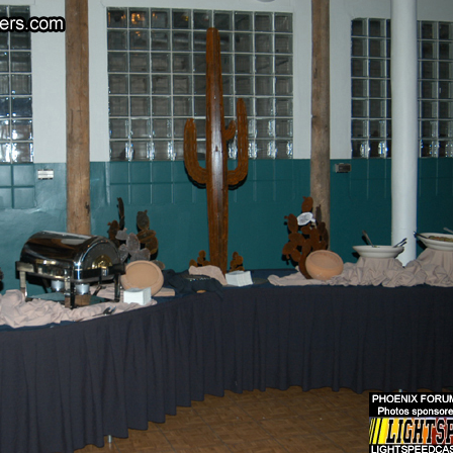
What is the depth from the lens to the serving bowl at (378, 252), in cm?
515.0
